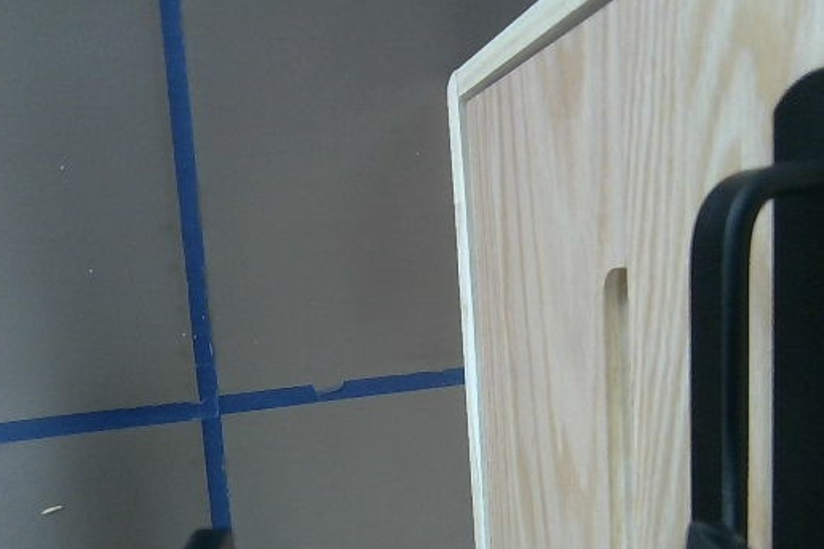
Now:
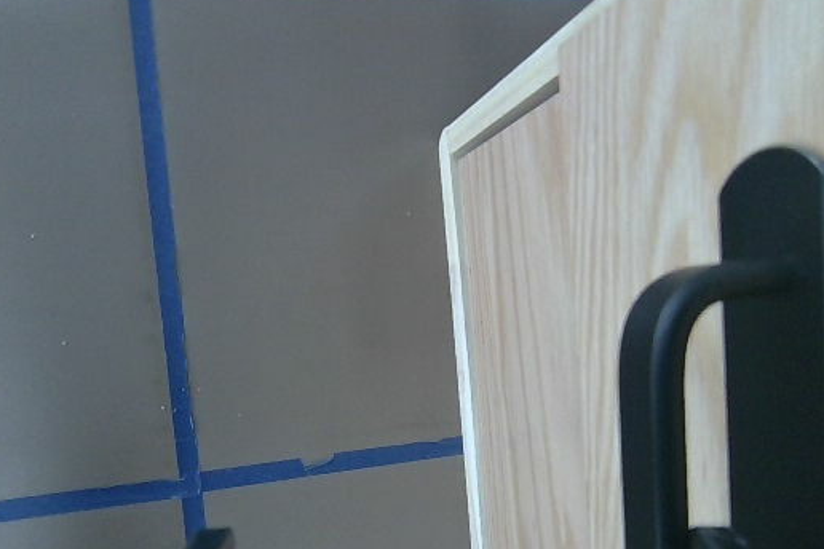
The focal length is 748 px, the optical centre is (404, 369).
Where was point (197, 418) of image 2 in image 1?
[216, 345]
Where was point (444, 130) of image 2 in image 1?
[454, 73]
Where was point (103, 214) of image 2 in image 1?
[127, 147]
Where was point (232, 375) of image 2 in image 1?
[249, 305]
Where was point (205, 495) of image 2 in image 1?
[223, 418]
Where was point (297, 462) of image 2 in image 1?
[310, 388]
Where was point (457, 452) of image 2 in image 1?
[459, 382]
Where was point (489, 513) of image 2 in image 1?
[489, 437]
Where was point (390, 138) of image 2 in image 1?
[400, 80]
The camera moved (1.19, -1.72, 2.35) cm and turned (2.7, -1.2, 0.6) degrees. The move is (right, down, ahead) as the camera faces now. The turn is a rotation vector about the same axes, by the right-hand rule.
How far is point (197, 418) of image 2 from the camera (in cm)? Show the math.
In image 1: (216, 345)
Lens distortion: small
Without the rotation = (216, 345) rotated by (-2.7, 1.2, -0.6) degrees = (233, 382)
Shift in x = 233 - 197 = 36 px
Pixels from centre = 233 - 404 = -171 px
Depth = (focal length * move right - pixels from centre * move ahead) / shift = (748 * 1.19 - (-171) * 2.35) / 36 = (890.12 - (-401.85)) / 36 = 1291.97 / 36 = 35.9 cm
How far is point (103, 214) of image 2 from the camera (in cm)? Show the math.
In image 1: (127, 147)
Lens distortion: small
Without the rotation = (127, 147) rotated by (-2.7, 1.2, -0.6) degrees = (146, 189)
Shift in x = 146 - 103 = 43 px
Pixels from centre = 146 - 404 = -258 px
Depth = (focal length * move right - pixels from centre * move ahead) / shift = (748 * 1.19 - (-258) * 2.35) / 43 = (890.12 - (-606.3)) / 43 = 1496.42 / 43 = 34.8 cm
